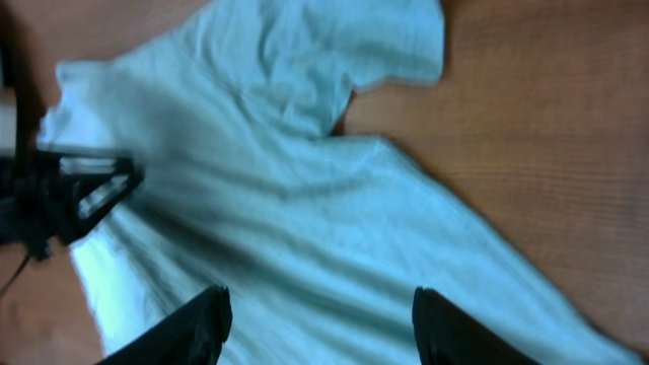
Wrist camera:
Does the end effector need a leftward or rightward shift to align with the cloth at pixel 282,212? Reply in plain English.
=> The cloth at pixel 282,212 lies to the gripper's left.
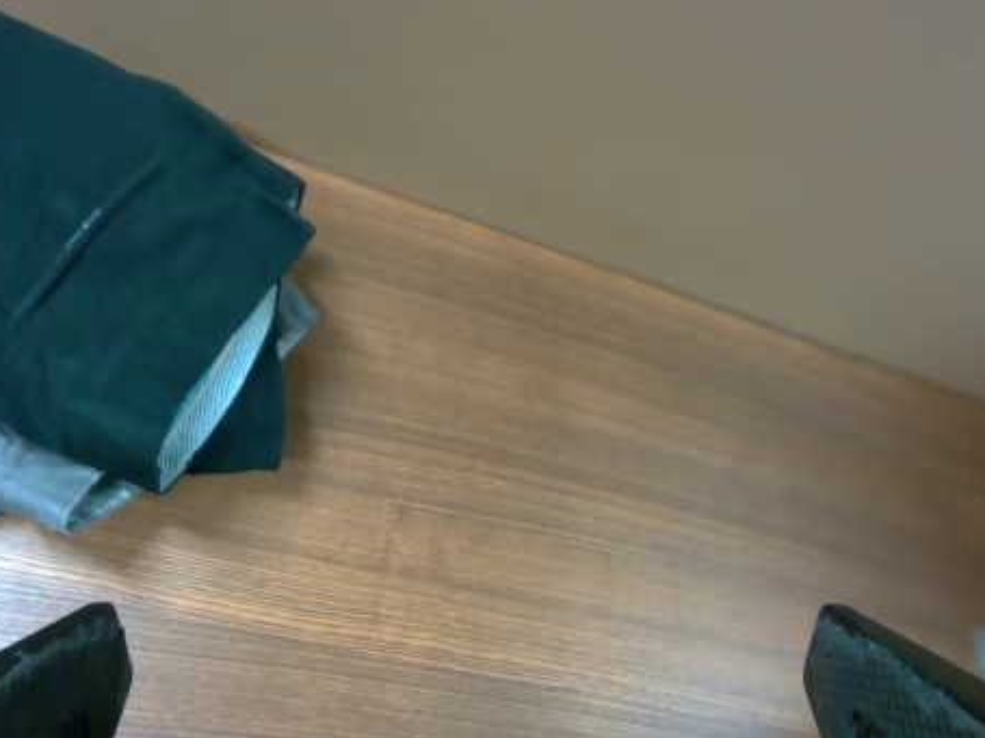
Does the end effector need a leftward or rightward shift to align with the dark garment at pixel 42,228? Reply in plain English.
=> The dark garment at pixel 42,228 lies to the gripper's left.
